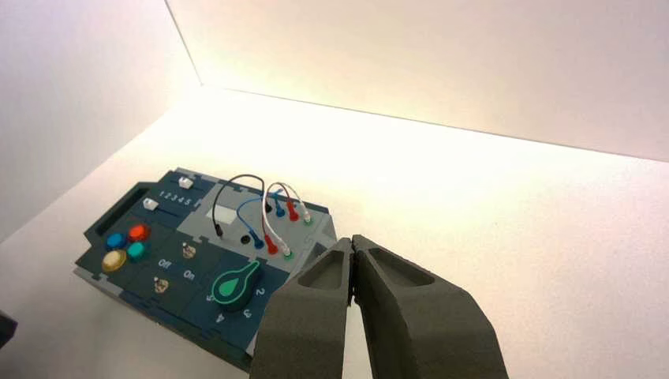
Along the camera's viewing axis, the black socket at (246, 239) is 0.449 m out.
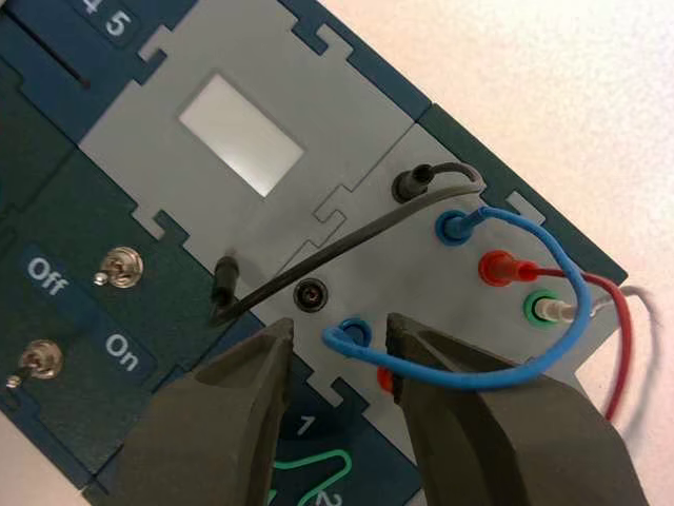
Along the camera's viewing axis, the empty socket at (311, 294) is 0.177 m out.
